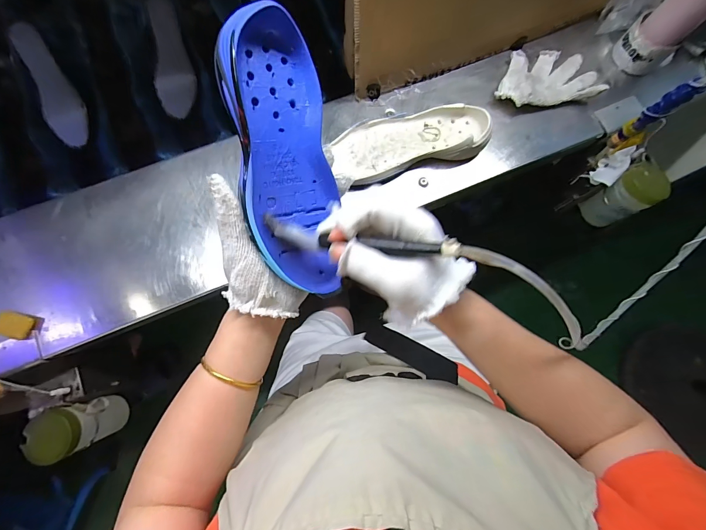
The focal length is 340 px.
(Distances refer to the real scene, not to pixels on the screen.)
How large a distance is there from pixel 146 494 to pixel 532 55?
81.7cm

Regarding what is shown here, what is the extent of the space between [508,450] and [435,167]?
1.485ft

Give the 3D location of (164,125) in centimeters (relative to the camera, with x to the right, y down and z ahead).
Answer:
(-35.0, -26.0, 62.9)

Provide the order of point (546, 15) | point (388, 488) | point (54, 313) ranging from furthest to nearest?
point (546, 15), point (54, 313), point (388, 488)

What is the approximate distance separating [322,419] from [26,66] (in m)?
0.776

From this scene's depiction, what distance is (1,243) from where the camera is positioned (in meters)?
0.529

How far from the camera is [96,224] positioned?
1.765ft

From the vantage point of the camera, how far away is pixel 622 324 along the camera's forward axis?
130.1cm

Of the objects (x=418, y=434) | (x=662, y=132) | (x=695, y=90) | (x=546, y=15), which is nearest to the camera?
(x=418, y=434)

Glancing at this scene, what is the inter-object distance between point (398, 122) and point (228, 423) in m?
0.495

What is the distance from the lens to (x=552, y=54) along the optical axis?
597mm

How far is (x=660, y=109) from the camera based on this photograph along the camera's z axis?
49.5 cm

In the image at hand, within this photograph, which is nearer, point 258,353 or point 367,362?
point 258,353

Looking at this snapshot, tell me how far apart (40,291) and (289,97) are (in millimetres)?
522

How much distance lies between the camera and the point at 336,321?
0.721 metres

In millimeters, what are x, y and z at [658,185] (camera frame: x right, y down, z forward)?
(525, -136, 581)

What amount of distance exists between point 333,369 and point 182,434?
0.641ft

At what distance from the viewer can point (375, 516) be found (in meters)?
0.164

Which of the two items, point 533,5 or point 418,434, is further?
point 533,5

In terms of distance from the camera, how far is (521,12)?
1.885ft

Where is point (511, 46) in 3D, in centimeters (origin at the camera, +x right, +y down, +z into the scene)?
(28.9, -39.9, 61.9)

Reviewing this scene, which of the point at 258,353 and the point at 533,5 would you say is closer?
the point at 258,353

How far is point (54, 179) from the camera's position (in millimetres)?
593
